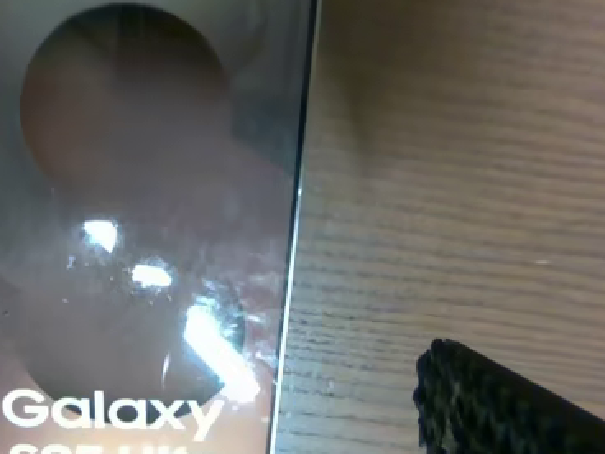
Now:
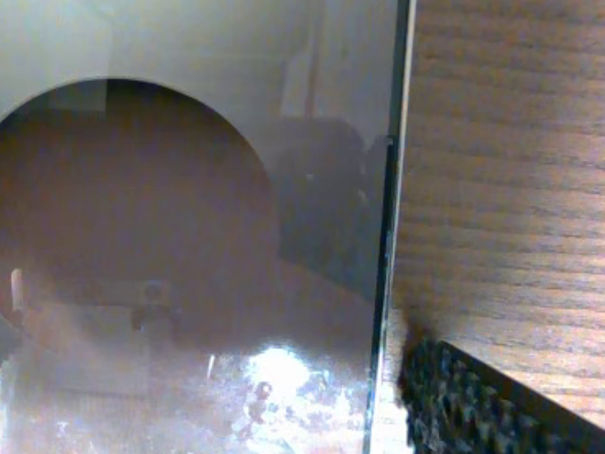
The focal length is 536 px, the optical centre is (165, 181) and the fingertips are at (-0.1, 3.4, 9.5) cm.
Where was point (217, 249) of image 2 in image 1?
[193, 133]
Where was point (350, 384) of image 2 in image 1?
[277, 237]
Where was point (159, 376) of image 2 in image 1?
[144, 223]
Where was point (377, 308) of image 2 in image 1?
[295, 181]
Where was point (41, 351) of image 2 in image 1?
[63, 194]
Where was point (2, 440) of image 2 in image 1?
[26, 271]
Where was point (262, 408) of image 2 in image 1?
[213, 253]
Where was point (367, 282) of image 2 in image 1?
[289, 162]
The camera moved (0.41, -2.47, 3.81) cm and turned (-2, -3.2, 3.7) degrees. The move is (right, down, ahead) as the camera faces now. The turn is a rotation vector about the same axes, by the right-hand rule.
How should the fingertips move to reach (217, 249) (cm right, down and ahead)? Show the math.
In image 1: (193, 133)
Lens distortion: small
With the camera's turn undone = (193, 133) rotated by (2, 3.2, -3.7) degrees = (219, 111)
Disparity in y = 111 − 249 = -138 px
Pixels from centre = 111 − 181 = -70 px
Depth = (focal length × move down − pixels from centre × move ahead) / disparity = (536 × (-2.47) − (-70) × 3.81) / (-138) = (-1323.92 − (-266.7)) / (-138) = -1057.22 / (-138) = 7.7 cm
Right of the camera = (x − centre x) × depth / focal length = (217 − 165) × 7.7 / 536 = 0.7 cm
Down from the camera = (y − centre y) × depth / focal length = (249 − 181) × 7.7 / 536 = 1.0 cm
From the fingertips = (right, down, depth) − fingertips = (0.7, 1.0, 7.7) − (-0.1, 3.4, 9.5) = (0.8, -2.4, -1.8) cm
Between the fingers? no
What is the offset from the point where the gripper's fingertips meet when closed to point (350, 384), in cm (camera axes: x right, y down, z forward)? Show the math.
In image 1: (277, 237)
Lens distortion: small
With the camera's turn undone = (277, 237) rotated by (2, 3.2, -3.7) degrees = (311, 210)
Disparity in y = 210 − 384 = -174 px
Pixels from centre = 210 − 181 = 29 px
Depth = (focal length × move down − pixels from centre × move ahead) / disparity = (536 × (-2.47) − 29 × 3.81) / (-174) = (-1323.92 − 110.49) / (-174) = -1434.41 / (-174) = 8.2 cm
Right of the camera = (x − centre x) × depth / focal length = (350 − 165) × 8.2 / 536 = 2.8 cm
Down from the camera = (y − centre y) × depth / focal length = (384 − 181) × 8.2 / 536 = 3.1 cm
From the fingertips = (right, down, depth) − fingertips = (2.8, 3.1, 8.2) − (-0.1, 3.4, 9.5) = (2.9, -0.3, -1.3) cm
Between the fingers? maybe
